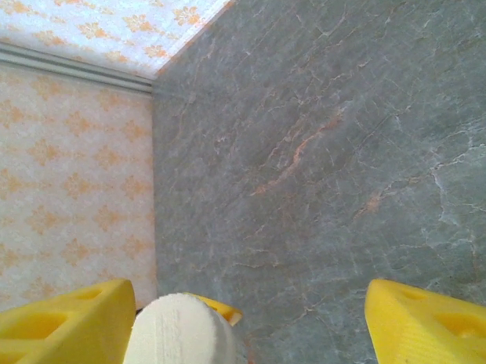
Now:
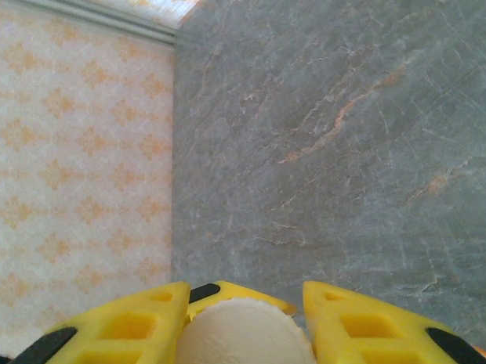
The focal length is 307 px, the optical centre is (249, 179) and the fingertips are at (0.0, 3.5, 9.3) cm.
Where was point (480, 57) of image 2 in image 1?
[390, 107]
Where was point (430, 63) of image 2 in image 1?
[358, 111]
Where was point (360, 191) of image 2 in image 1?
[317, 214]
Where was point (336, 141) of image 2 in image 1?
[295, 174]
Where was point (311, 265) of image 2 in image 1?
[284, 283]
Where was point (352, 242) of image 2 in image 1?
[315, 258]
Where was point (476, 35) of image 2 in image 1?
[385, 91]
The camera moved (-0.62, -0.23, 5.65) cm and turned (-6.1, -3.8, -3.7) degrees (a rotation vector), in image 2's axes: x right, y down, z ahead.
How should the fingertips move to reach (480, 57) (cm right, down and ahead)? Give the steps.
Match in image 1: (390, 107)
Lens distortion: small
Without the rotation = (390, 107) rotated by (6.1, 3.8, 3.7) degrees = (426, 79)
Parallax in x = 426 - 480 = -54 px
Pixels from centre = 426 - 249 = 177 px
Depth = (focal length * move right - pixels from centre * move ahead) / parallax = (307 * (-0.62) - 177 * 5.65) / (-54) = (-190.34 - 1000.05) / (-54) = -1190.39 / (-54) = 22.0 cm
Right of the camera ≈ 16.8 cm
Down from the camera ≈ -8.8 cm
Offset = (right, down, depth) - fingertips = (16.8, -8.8, 22.0) - (0.0, 3.5, 9.3) = (16.8, -12.3, 12.7) cm
Between the fingers? no
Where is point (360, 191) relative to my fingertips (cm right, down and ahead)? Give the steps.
Match in image 1: (317, 214)
Lens distortion: small
Without the rotation = (317, 214) rotated by (6.1, 3.8, 3.7) degrees = (337, 186)
Parallax in x = 337 - 360 = -23 px
Pixels from centre = 337 - 249 = 88 px
Depth = (focal length * move right - pixels from centre * move ahead) / parallax = (307 * (-0.62) - 88 * 5.65) / (-23) = (-190.34 - 497.2) / (-23) = -687.54 / (-23) = 29.9 cm
Right of the camera = (x - centre x) * depth / focal length = (360 - 249) * 29.9 / 307 = 10.8 cm
Down from the camera = (y - centre y) * depth / focal length = (191 - 179) * 29.9 / 307 = 1.2 cm
Offset = (right, down, depth) - fingertips = (10.8, 1.2, 29.9) - (0.0, 3.5, 9.3) = (10.8, -2.3, 20.6) cm
Between the fingers? no
